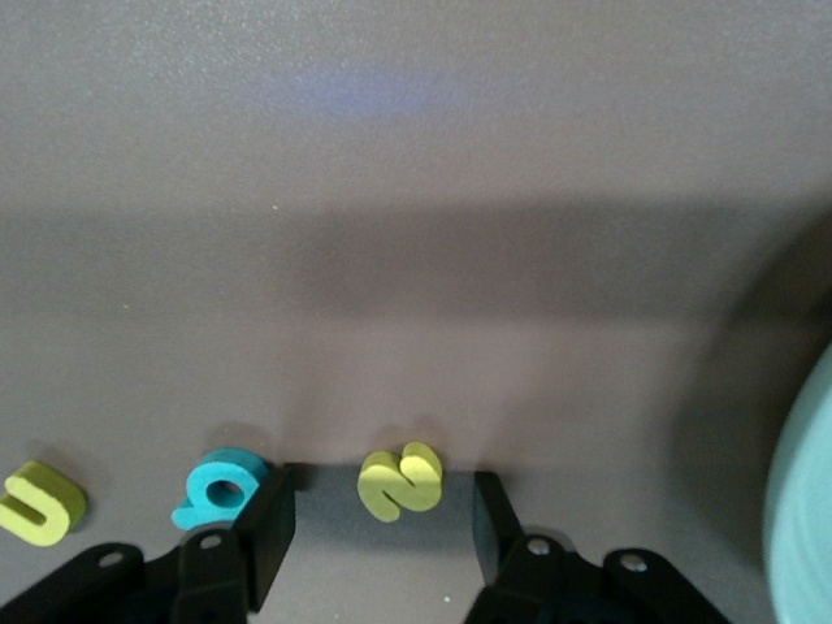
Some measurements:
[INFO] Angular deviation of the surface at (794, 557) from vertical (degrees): 59°
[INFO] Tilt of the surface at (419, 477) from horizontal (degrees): 3°
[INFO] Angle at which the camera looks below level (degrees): 70°
